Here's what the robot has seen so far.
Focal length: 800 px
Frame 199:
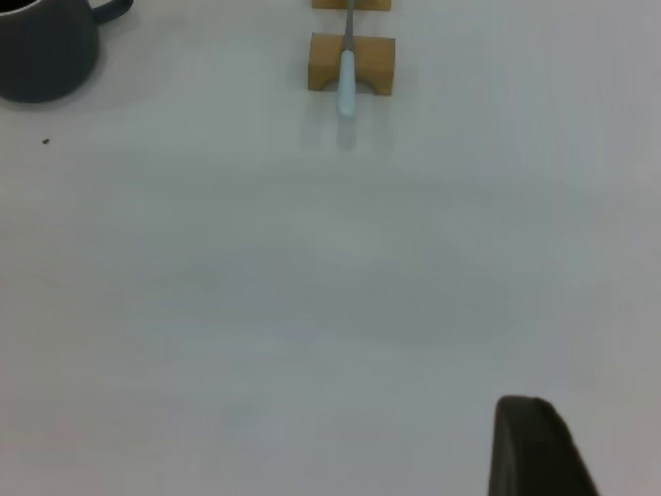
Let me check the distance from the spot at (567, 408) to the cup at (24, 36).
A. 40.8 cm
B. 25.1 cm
A
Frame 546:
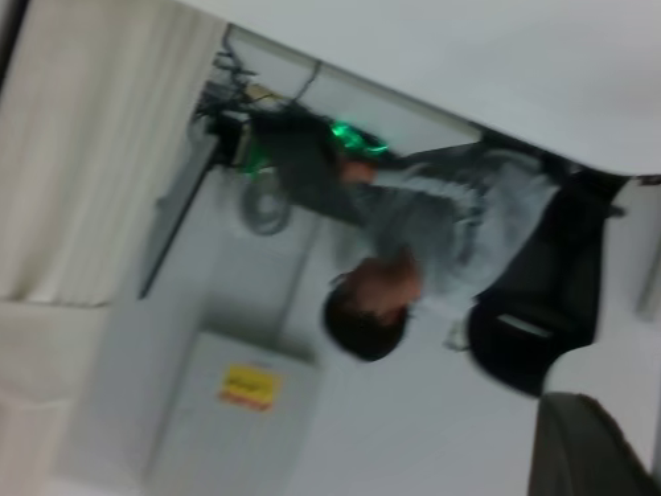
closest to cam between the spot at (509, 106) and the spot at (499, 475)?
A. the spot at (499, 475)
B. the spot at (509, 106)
B
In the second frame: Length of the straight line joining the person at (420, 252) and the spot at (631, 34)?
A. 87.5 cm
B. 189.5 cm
B
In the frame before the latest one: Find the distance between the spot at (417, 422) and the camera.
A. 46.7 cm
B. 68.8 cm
A
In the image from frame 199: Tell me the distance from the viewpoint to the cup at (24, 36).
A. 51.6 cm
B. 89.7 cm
A
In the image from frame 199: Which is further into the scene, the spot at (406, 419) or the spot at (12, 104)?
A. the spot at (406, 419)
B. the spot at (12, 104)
B
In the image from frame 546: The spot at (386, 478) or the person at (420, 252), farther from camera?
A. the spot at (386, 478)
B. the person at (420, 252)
A
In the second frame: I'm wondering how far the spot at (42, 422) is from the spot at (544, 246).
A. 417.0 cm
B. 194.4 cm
B
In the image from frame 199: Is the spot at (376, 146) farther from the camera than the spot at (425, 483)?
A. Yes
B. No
A
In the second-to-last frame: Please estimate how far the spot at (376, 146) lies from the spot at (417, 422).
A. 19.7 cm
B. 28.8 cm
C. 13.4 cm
A
